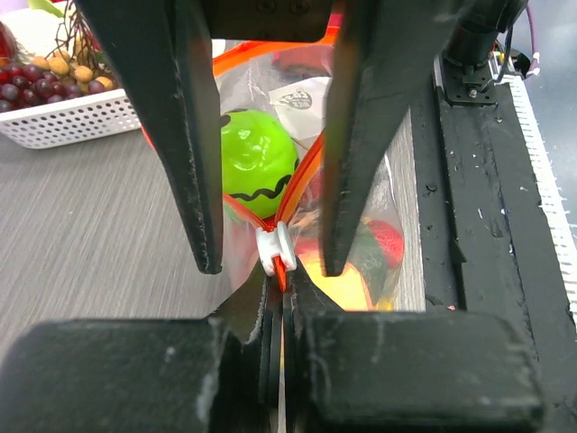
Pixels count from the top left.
Of the two, pixel (132, 241) and the green ball at (257, 162), which is closest to the camera?
A) pixel (132, 241)
B) the green ball at (257, 162)
B) the green ball at (257, 162)
Please compare the zipper at (299, 185) and the white slider at (275, 248) and say which is nearer to the camera.
A) the white slider
B) the zipper
A) the white slider
distance from camera to pixel (41, 136)?
A) 754 mm
B) 468 mm
C) 290 mm
D) 1215 mm
B) 468 mm
From where this photo was taken, how far away is pixel (398, 199)?
A) 143 mm
B) 249 mm
C) 760 mm
D) 435 mm
D) 435 mm
Let me know how far beyond pixel (339, 108) pixel (263, 116) sits along the viewing direction.
A) 322 mm
B) 154 mm
B) 154 mm
